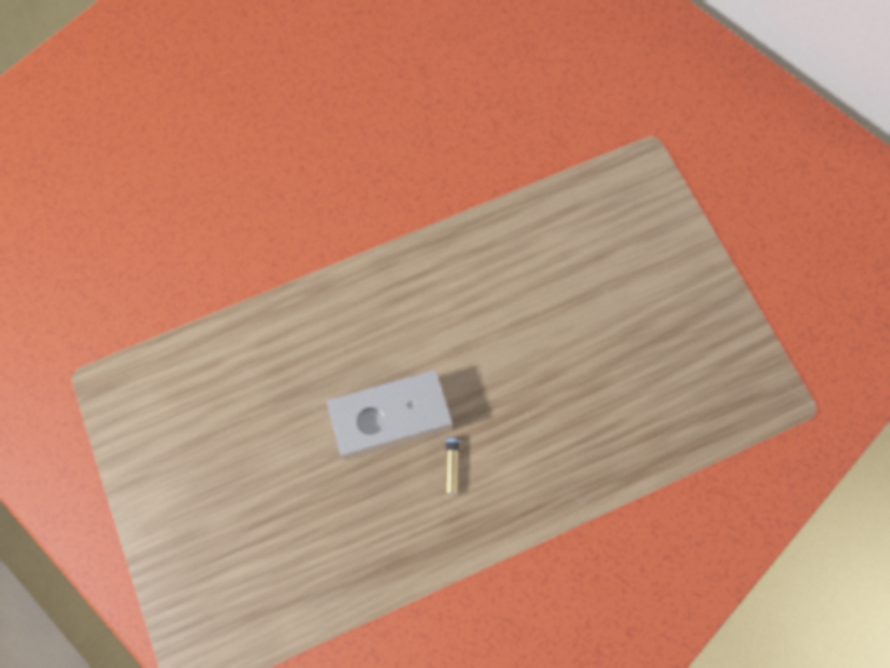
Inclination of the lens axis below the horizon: 73°
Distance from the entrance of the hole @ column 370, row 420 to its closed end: 1.4 cm
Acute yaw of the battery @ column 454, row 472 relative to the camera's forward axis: 4°
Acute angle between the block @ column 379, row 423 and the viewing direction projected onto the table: 76°
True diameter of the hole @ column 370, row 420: 2.2 cm
